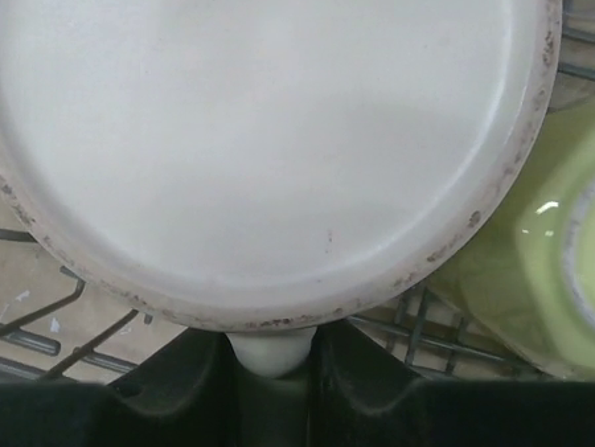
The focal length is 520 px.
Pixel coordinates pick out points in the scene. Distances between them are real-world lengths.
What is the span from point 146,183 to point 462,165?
54 millimetres

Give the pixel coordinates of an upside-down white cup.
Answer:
[253,97]

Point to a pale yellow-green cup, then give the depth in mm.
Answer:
(585, 242), 111 mm

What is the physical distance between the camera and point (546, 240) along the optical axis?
11.3 centimetres

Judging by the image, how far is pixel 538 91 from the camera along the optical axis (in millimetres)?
85

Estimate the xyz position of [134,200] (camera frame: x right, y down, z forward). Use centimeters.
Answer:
(-2.8, -0.4, 8.9)

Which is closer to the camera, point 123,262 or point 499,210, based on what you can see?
point 123,262

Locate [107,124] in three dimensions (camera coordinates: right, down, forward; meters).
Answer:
(-0.033, -0.017, 0.089)

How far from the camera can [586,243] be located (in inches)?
4.36

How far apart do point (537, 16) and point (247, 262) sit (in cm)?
6.2

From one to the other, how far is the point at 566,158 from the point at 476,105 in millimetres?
41

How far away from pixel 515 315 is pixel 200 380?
82 millimetres

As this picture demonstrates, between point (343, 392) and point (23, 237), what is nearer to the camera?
point (343, 392)

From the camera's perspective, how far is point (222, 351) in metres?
0.096

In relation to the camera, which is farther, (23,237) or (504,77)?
(23,237)

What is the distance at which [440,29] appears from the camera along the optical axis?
8.6 centimetres

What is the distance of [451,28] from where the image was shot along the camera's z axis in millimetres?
86

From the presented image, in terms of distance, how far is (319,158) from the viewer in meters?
0.088

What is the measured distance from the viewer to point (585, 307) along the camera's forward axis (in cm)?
11.1
